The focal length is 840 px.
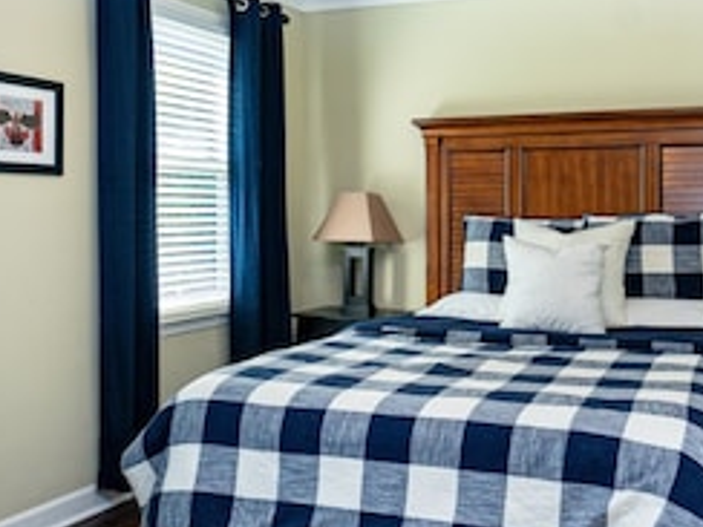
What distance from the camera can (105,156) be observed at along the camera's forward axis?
138 inches

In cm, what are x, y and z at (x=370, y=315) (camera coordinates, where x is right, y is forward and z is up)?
(11, 445, -26)

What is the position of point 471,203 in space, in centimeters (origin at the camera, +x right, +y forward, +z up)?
(63, 433, 32)

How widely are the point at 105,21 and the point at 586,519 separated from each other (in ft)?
8.72

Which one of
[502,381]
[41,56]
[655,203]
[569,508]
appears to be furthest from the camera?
[655,203]

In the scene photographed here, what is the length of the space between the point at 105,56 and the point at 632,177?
241cm

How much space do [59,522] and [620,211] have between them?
2.74 metres

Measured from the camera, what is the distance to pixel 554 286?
10.6 feet

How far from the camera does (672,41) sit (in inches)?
155

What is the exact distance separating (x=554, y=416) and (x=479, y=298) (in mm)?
1630

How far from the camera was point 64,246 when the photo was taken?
344cm

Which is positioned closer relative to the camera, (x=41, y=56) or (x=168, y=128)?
(x=41, y=56)

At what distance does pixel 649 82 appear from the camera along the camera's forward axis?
3.99 meters

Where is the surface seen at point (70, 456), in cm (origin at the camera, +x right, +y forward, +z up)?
(-107, 350, -74)

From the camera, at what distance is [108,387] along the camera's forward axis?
3.56m

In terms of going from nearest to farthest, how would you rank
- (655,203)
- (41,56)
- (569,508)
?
1. (569,508)
2. (41,56)
3. (655,203)

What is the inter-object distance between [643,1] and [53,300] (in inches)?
119

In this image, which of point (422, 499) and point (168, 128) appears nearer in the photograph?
point (422, 499)

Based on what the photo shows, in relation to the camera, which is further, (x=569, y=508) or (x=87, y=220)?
(x=87, y=220)

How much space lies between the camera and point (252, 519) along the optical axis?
8.00ft

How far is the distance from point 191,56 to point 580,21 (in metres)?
1.95

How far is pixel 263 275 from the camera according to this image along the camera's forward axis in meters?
4.43

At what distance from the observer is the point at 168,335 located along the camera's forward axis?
3.99 m
